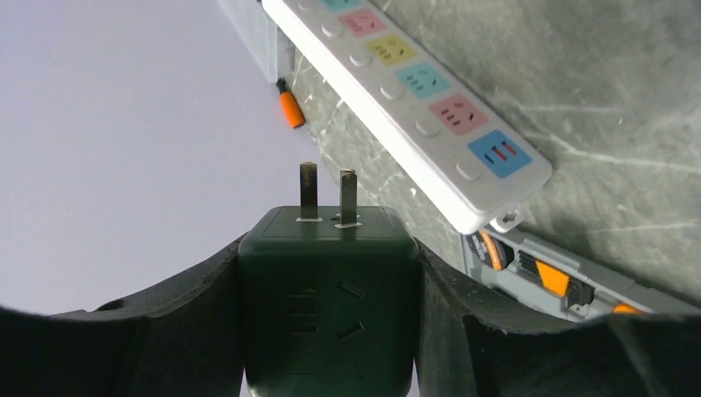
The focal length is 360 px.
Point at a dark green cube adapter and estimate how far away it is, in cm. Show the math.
Location: (329, 268)
Edges: (239, 279), (419, 279)
Size in pixels = 419 - 239 = 180 px
Real size ~ 5.5 cm
Distance = focal length * real size / size in pixels = 360 * 5.5 / 180 = 11.0 cm
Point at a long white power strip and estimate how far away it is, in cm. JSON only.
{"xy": [475, 167], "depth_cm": 23.2}
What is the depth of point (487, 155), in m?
0.241
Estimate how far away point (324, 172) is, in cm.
67.6
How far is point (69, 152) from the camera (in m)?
0.527
